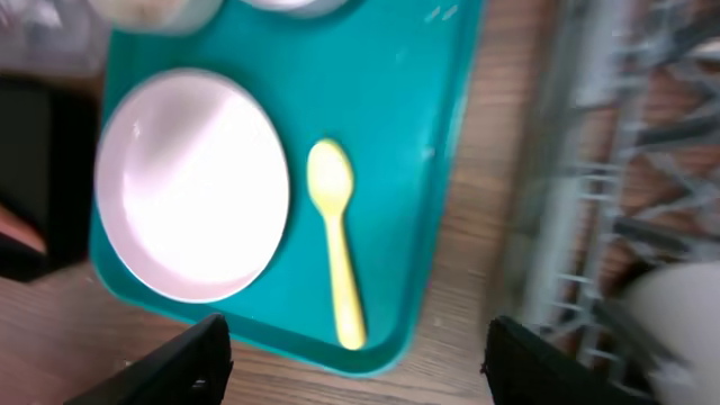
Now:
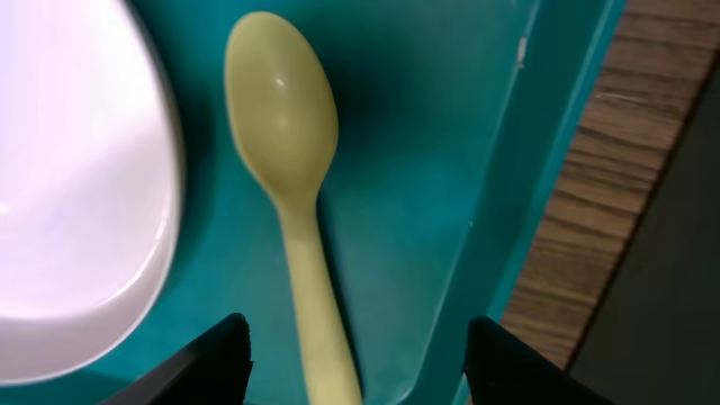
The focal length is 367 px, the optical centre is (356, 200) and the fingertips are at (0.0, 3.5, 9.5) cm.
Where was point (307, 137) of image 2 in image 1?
[339, 187]
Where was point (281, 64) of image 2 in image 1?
[330, 160]
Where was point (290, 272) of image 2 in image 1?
[329, 248]
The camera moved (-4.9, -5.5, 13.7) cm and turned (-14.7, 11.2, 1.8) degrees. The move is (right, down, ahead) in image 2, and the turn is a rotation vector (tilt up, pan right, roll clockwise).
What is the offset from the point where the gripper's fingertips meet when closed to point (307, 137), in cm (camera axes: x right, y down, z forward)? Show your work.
Match in image 1: (339, 187)
Lens distortion: small
Corrected for the turn = (339, 187) rotated by (14.7, -11.2, -1.8) degrees = (261, 89)
Shift in y = 89 - 137 = -48 px
Pixels from centre = 89 - 200 = -111 px
Depth = (focal length * move down - pixels from centre * move ahead) / shift = (367 * (-5.5) - (-111) * 13.7) / (-48) = (-2018.5 - (-1520.7)) / (-48) = -497.8 / (-48) = 10.4 cm
Right of the camera = (x - centre x) * depth / focal length = (307 - 356) * 10.4 / 367 = -1.4 cm
Down from the camera = (y - centre y) * depth / focal length = (137 - 200) * 10.4 / 367 = -1.8 cm
From the fingertips = (right, down, depth) - fingertips = (-1.4, -1.8, 10.4) - (0.0, 3.5, 9.5) = (-1.4, -5.3, 0.9) cm
Is that point where the fingertips would close? no
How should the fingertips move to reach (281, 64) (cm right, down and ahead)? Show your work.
Match in image 1: (330, 160)
Lens distortion: small
Corrected for the turn = (330, 160) rotated by (14.7, -11.2, -1.8) degrees = (248, 58)
Shift in x = 248 - 281 = -33 px
Pixels from centre = 248 - 356 = -108 px
Depth = (focal length * move right - pixels from centre * move ahead) / shift = (367 * (-4.9) - (-108) * 13.7) / (-33) = (-1798.3 - (-1479.6)) / (-33) = -318.7 / (-33) = 9.7 cm
Right of the camera = (x - centre x) * depth / focal length = (281 - 356) * 9.7 / 367 = -2.0 cm
Down from the camera = (y - centre y) * depth / focal length = (64 - 200) * 9.7 / 367 = -3.6 cm
From the fingertips = (right, down, depth) - fingertips = (-2.0, -3.6, 9.7) - (0.0, 3.5, 9.5) = (-2.0, -7.1, 0.2) cm
Is that point where the fingertips would close? no
